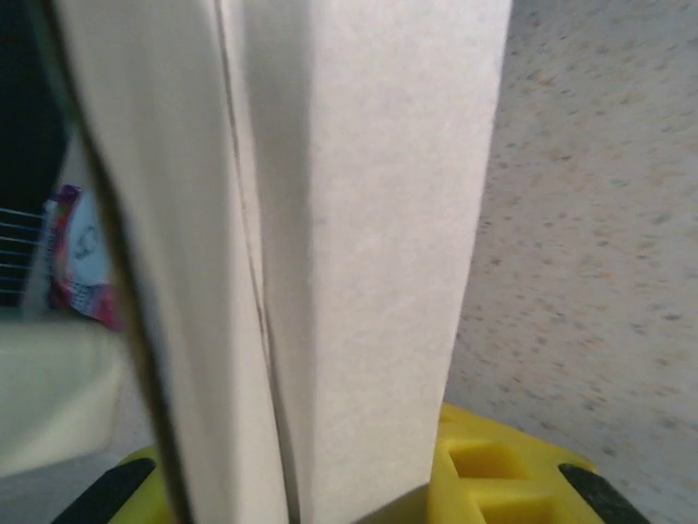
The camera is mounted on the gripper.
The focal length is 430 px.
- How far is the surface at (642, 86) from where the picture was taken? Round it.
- I'd estimate 7 inches.
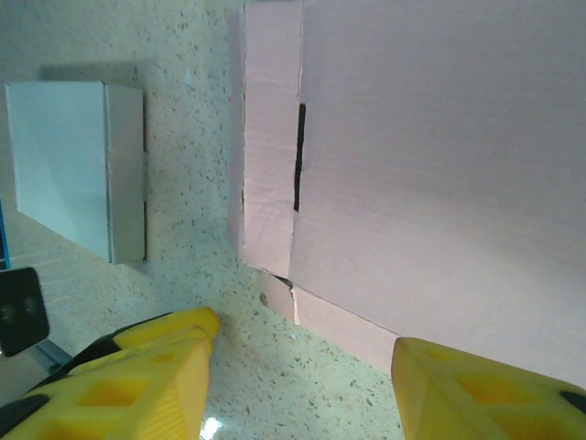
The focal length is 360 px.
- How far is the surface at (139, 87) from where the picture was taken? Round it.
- I'd estimate 10 inches.
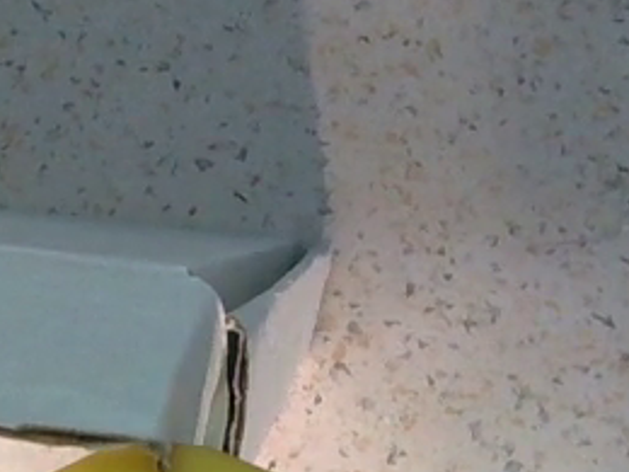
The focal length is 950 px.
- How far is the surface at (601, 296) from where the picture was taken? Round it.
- I'd estimate 9 inches.
